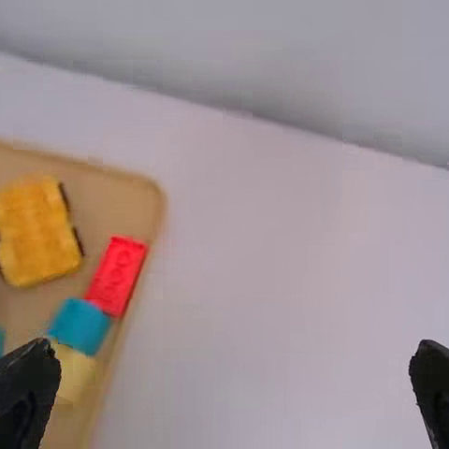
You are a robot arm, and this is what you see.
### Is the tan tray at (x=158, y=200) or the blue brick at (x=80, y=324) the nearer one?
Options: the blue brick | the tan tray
the blue brick

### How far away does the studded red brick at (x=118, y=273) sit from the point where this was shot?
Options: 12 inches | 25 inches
12 inches

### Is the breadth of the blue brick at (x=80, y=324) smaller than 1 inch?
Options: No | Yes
No

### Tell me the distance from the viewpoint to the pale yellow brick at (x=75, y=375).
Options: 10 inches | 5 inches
10 inches

